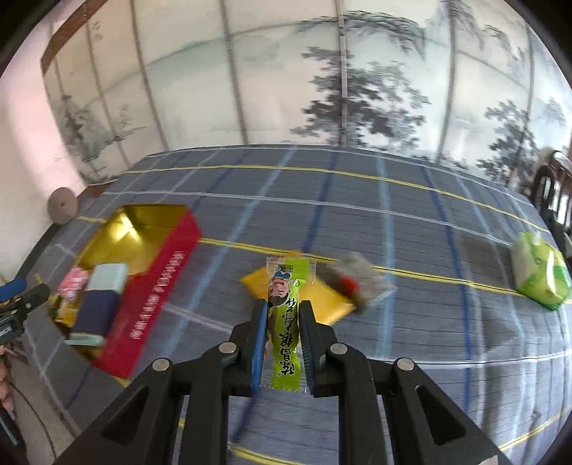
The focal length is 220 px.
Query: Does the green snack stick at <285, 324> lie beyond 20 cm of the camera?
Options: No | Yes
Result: No
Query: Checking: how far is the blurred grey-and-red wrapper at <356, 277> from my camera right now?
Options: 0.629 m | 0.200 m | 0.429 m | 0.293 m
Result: 0.200 m
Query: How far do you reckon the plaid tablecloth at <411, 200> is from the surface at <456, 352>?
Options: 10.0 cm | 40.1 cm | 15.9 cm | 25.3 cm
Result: 25.3 cm
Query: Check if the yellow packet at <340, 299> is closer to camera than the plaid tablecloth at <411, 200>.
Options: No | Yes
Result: Yes
